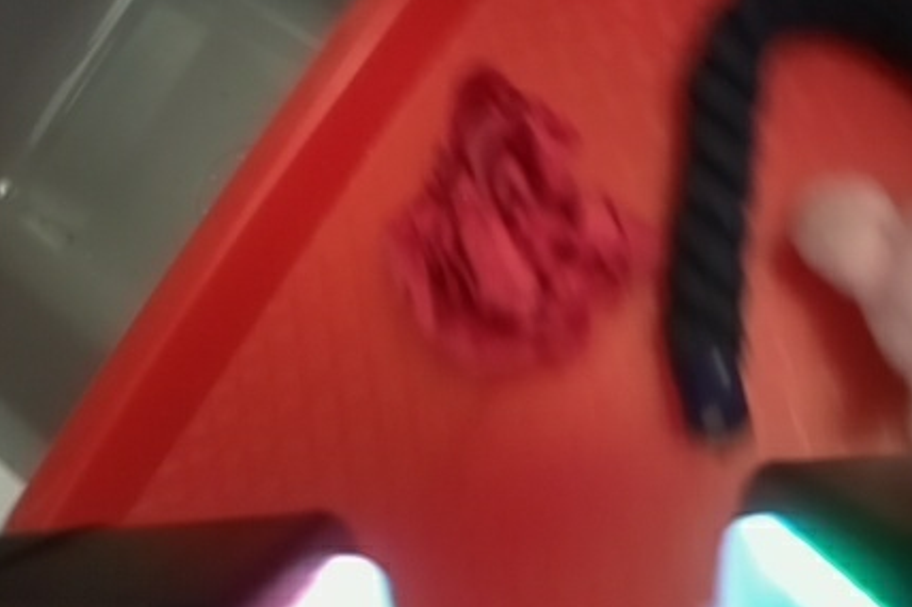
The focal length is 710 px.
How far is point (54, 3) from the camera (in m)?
0.214
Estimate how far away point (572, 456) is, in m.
0.144
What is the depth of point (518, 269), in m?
0.150
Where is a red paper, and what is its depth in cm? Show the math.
Position in the image: (506, 258)
Edge pixels: (422, 326), (574, 156)
Span in the image = √((574 − 422)² + (326 − 156)²) = 228 px
Real span ≈ 5.0 cm
Depth = focal length × real span / span in the image = 710 × 5.0 / 228 = 15.6 cm
